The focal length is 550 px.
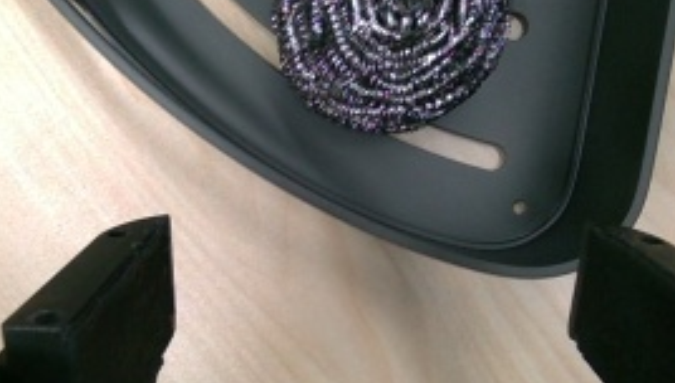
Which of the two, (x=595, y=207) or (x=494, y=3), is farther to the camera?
(x=595, y=207)

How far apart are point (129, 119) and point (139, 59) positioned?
19 mm

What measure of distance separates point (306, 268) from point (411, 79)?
0.070m

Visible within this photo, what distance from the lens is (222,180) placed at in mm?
170

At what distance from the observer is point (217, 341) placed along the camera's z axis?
0.567 ft

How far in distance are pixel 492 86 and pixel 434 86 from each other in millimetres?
44

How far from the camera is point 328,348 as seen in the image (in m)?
0.175

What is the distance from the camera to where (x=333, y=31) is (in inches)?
5.26

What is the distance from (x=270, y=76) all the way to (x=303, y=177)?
0.106 feet

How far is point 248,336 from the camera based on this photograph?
17.3 cm

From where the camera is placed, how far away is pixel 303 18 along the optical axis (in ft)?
0.444

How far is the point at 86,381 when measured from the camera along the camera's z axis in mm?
64

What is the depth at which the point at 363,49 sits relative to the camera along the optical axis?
134 millimetres

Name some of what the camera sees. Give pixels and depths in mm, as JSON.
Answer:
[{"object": "tray", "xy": [603, 94], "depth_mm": 163}, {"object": "scourer", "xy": [394, 11], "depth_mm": 132}]

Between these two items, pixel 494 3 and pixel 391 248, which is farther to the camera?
pixel 391 248

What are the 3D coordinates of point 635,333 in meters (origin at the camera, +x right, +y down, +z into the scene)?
(0.044, 0.021, 0.082)

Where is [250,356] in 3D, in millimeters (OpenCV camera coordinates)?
(-28, 53, 173)

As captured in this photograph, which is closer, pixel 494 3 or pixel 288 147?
pixel 494 3
